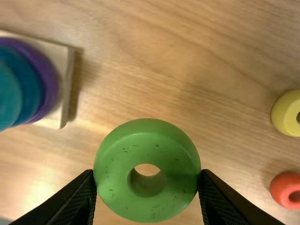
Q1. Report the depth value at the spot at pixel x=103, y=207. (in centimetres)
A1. 24.7 cm

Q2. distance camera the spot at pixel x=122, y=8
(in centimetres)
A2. 16.9 cm

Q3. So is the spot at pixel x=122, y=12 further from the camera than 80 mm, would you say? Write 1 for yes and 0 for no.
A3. 1

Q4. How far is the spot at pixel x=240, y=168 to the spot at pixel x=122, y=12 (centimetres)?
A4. 21.9 cm

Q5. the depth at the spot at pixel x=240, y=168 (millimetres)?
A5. 221 mm

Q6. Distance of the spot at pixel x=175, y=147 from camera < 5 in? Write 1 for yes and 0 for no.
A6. 1

